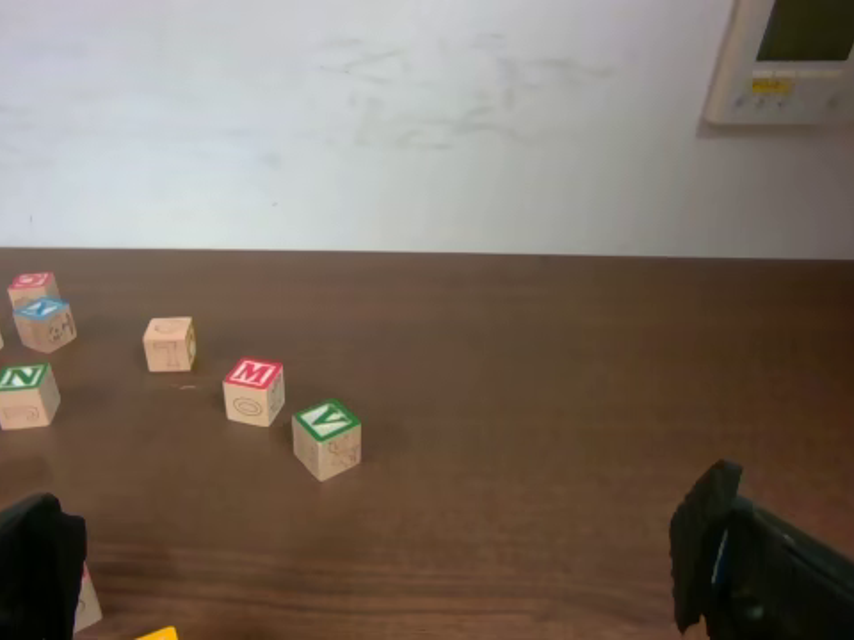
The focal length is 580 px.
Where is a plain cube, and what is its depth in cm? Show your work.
Location: (169, 335)
Edge pixels: (169, 319), (169, 370)
Size in the image = 370 - 319 = 51 px
Actual size ≈ 3.8 cm
Distance from the camera = focal length * actual size / size in the image = 580 * 3.8 / 51 = 43.2 cm
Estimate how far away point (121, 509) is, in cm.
31.5
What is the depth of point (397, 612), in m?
0.263
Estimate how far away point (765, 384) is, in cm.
41.8
